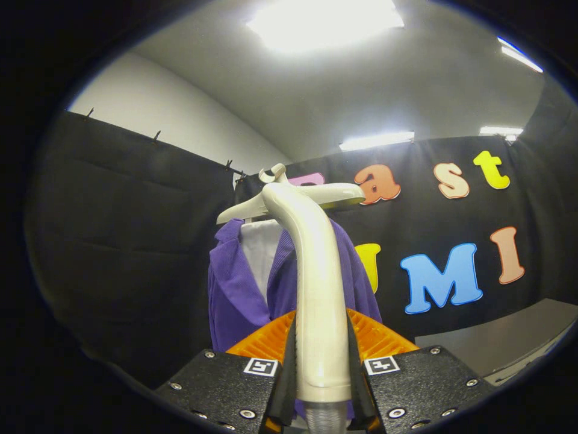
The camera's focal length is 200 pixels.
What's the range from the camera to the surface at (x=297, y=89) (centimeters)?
169.1 centimeters

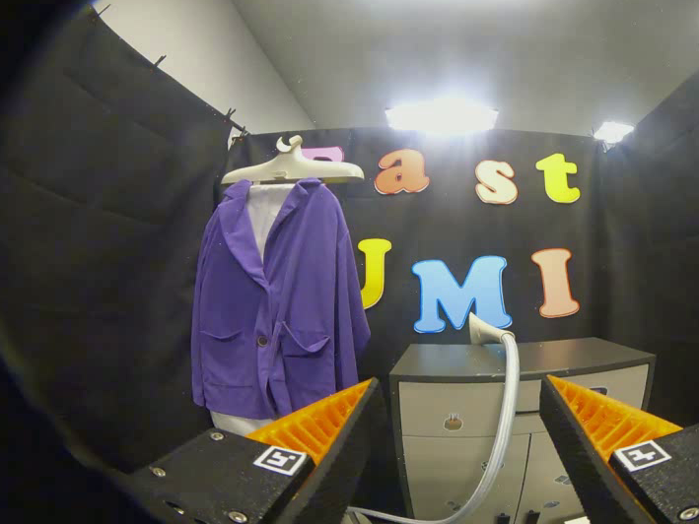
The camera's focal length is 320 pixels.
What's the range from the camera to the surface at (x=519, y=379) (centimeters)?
49.6 centimeters

